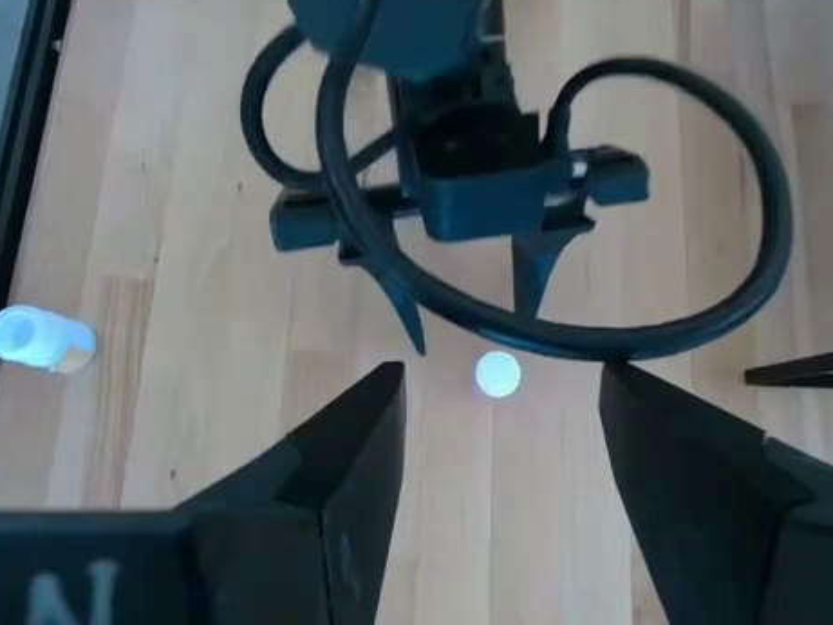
Query: Cutting the print down the middle and keeping only the left piece, would you still have most of the white bottle @ (x=38, y=338)?
[A] yes [B] no
Result: [A] yes
Query: If a push sent the pale round bottle cap @ (x=497, y=369) sliding away from the white bottle @ (x=38, y=338), which direction would it head from the camera's viewpoint, left or right?
[A] right [B] left
Result: [A] right
